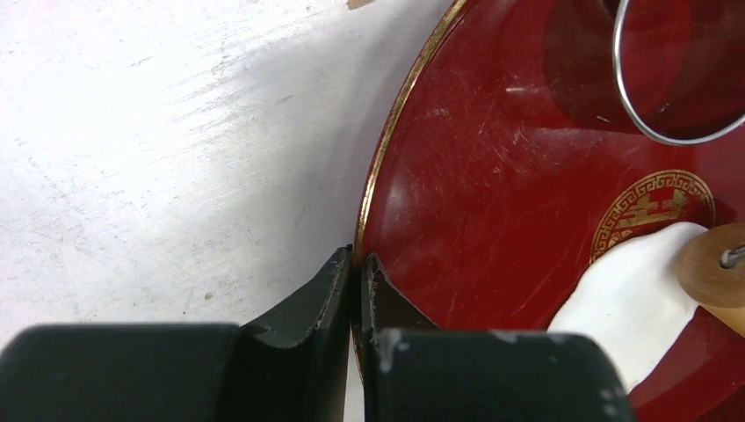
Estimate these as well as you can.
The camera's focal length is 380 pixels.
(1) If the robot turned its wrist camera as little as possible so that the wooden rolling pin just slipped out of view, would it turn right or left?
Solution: Left.
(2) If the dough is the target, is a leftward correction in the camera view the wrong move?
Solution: Yes.
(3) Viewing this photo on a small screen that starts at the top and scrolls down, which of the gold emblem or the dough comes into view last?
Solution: The dough.
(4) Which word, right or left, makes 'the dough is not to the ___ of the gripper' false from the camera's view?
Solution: Right.
